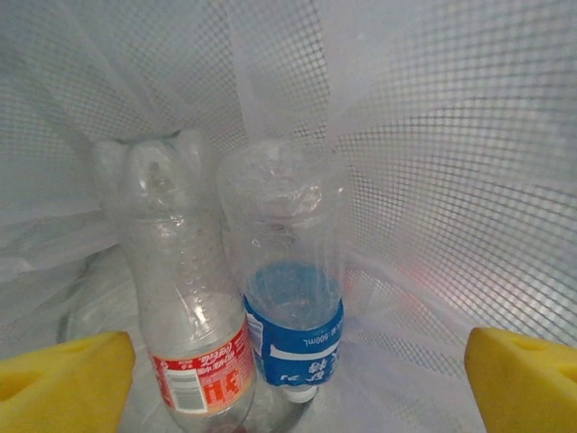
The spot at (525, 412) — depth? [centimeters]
7.0 centimeters

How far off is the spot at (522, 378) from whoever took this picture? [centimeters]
7.1 centimeters

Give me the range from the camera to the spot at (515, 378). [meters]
0.073 meters

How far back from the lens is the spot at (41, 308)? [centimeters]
28.2 centimeters

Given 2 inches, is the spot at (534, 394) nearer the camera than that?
no

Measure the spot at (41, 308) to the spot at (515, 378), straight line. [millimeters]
328 millimeters

